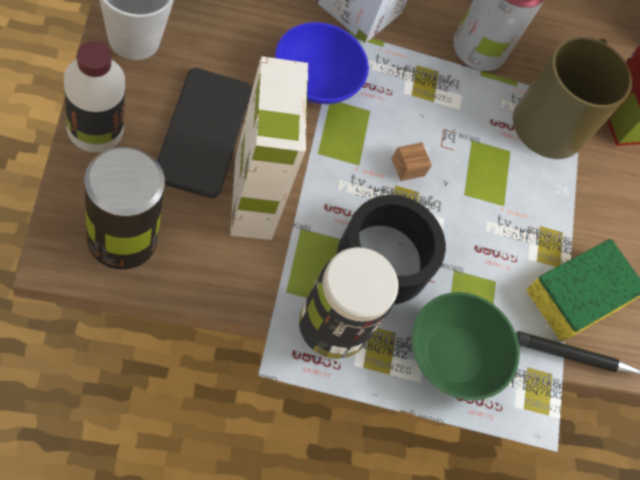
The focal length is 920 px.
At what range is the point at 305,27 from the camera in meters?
0.993

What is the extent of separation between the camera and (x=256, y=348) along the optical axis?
1.708m

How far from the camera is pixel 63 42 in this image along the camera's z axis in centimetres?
190.5

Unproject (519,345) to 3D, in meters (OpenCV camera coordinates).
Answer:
(0.198, 0.105, 0.909)

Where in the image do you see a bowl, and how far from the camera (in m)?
(326, 60), 1.012 m

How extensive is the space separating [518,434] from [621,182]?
0.331 meters

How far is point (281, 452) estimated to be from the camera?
163.5cm

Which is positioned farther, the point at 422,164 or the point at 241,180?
the point at 422,164

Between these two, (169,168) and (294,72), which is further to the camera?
(169,168)

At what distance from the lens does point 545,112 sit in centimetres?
97.2

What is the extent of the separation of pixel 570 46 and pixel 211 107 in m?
0.386

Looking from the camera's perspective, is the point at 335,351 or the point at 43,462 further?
the point at 43,462

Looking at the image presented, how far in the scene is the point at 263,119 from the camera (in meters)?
0.760

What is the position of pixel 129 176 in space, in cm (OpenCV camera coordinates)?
(-16.0, -5.3, 77.0)

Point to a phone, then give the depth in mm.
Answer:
(203, 132), 936 mm

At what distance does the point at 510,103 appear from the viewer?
104.6 centimetres

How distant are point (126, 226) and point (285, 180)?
0.142 m

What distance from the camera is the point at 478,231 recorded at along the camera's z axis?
963mm

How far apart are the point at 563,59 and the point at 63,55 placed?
1.210m
